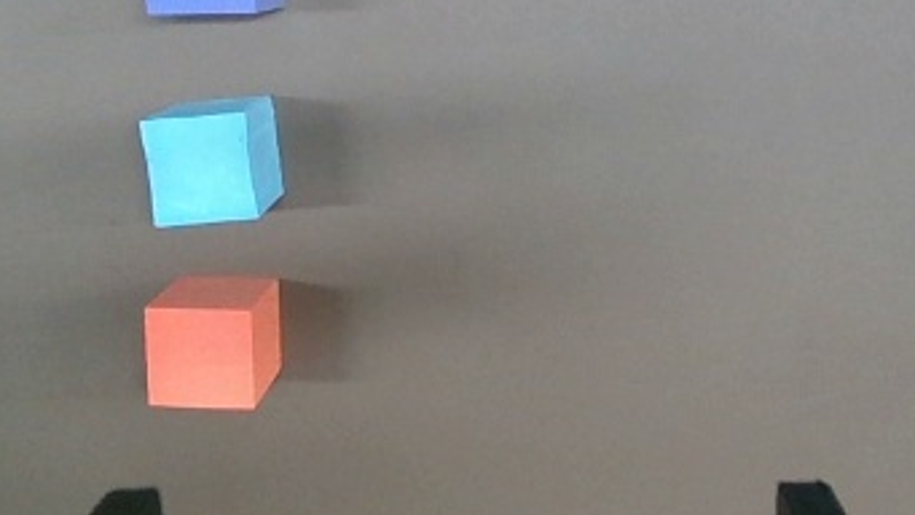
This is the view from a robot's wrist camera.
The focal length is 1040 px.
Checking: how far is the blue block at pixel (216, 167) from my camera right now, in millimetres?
558 mm
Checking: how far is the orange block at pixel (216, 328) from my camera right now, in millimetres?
592 mm
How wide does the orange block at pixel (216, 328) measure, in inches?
3.0 in
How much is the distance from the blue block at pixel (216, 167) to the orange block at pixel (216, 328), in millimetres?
100 mm
